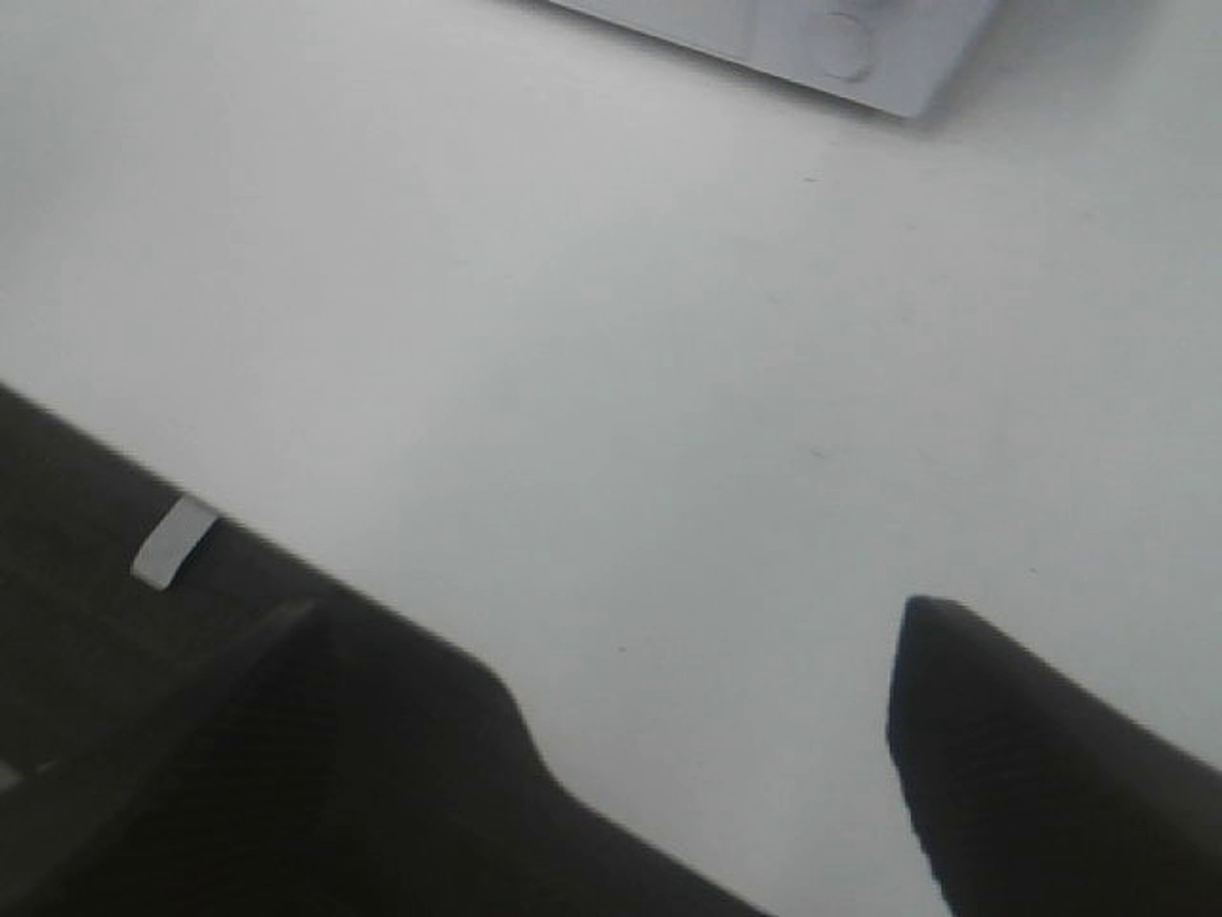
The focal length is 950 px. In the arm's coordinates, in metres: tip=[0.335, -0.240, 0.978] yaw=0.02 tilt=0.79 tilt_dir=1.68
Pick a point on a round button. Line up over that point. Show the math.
Round button: at (842, 37)
Going straight down, the gripper lands at: (650, 788)
Error right in the image ≈ 0.098 m
Error up in the image ≈ 0.333 m
Image right, in the arm's axes = (cos(yaw), sin(yaw)) = (cos(0.02), sin(0.02)) = (1.000, 0.020)
Image up, in the arm's axes = (-sin(yaw), cos(yaw)) = (-0.020, 1.000)
Move = error right · image right + error up · image up = 0.098 · (1.000, 0.020) + 0.333 · (-0.020, 1.000) = (0.091, 0.335) m
Goal = tip + move = (0.335, -0.240) + (0.091, 0.335) = (0.426, 0.095) m
Length of the move = √(0.091² + 0.335²) = 0.347 m
Lined up before moving (within 0.02 m)? 0.347 ≥ 0.02, so no
